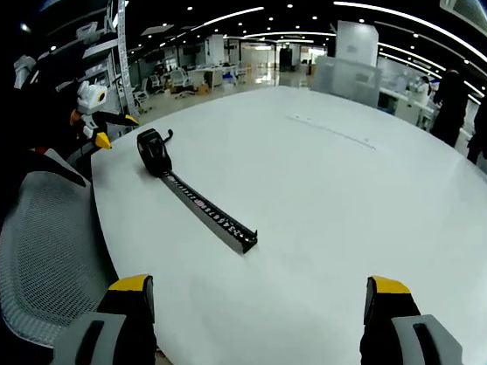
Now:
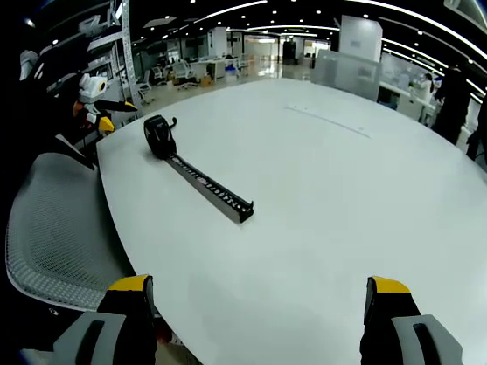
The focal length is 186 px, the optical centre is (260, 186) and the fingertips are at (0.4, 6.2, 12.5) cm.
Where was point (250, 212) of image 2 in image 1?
[254, 241]
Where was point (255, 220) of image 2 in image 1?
[258, 247]
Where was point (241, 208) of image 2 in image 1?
[244, 237]
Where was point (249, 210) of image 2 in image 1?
[253, 240]
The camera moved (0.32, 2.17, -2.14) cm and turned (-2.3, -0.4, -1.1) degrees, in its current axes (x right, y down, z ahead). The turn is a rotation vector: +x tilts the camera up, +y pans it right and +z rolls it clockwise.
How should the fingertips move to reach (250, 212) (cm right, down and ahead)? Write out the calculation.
Match in image 1: (254, 241)
Lens distortion: small
Without the rotation = (254, 241) rotated by (2.3, 0.4, 1.1) degrees = (254, 233)
Parallax in y = 233 - 212 = 21 px
Pixels from centre = 233 - 186 = 47 px
Depth = (focal length × move down - pixels from centre × move ahead) / parallax = (186 × 2.17 - 47 × (-2.14)) / 21 = (403.62 - (-100.58)) / 21 = 504.2 / 21 = 24.0 cm
Right of the camera = (x - centre x) × depth / focal length = (250 - 260) × 24.0 / 186 = -1.3 cm
Down from the camera = (y - centre y) × depth / focal length = (212 - 186) × 24.0 / 186 = 3.4 cm
From the fingertips = (right, down, depth) - fingertips = (-1.3, 3.4, 24.0) - (0.4, 6.2, 12.5) = (-1.7, -2.8, 11.5) cm
Would closing now pinch that exact spot? no
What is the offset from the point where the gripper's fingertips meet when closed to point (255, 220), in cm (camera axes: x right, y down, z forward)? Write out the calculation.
Match in image 1: (258, 247)
Lens distortion: too large to triangulate
Depth by eye ≈ 24.7 cm
Right of the camera = (x - centre x) × depth / focal length = (255 - 260) × 24.7 / 186 = -0.7 cm
Down from the camera = (y - centre y) × depth / focal length = (220 - 186) × 24.7 / 186 = 4.5 cm
From the fingertips = (right, down, depth) - fingertips = (-0.7, 4.5, 24.7) - (0.4, 6.2, 12.5) = (-1.1, -1.7, 12.2) cm
Would closing now pinch that exact spot? no
